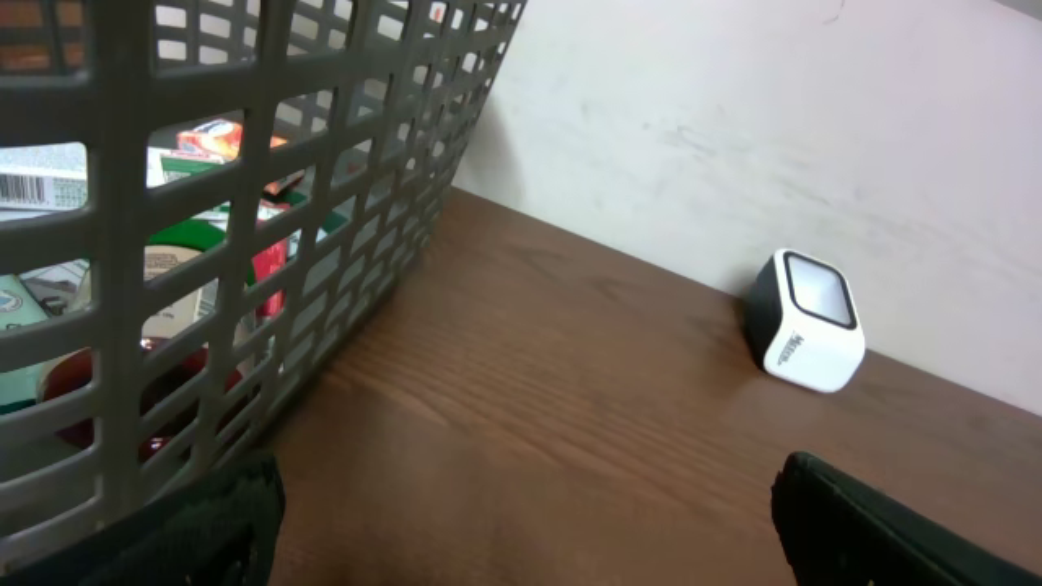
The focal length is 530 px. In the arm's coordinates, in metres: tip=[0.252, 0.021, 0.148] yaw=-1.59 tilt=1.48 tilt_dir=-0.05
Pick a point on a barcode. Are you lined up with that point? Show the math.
Barcode: at (23, 189)
Going straight down, the gripper lands: below the image
Offset right in the image ~ -0.243 m
Offset up in the image ~ 0.200 m
Image right, in the arm's axes = (cos(yaw), sin(yaw)) = (cos(-1.59), sin(-1.59)) = (-0.019, -1.000)
Image up, in the arm's axes = (-sin(yaw), cos(yaw)) = (1.000, -0.019)
Move = offset right * image right + offset up * image up = -0.243 * (-0.019, -1.000) + 0.200 * (1.000, -0.019) = (0.205, 0.239) m
New position = tip + move = (0.252, 0.021) + (0.205, 0.239) = (0.457, 0.260) m
Distance to move = sqrt(0.205**2 + 0.239**2) = 0.315 m
Lined up (within 0.02 m)? 0.315 >= 0.02, so no
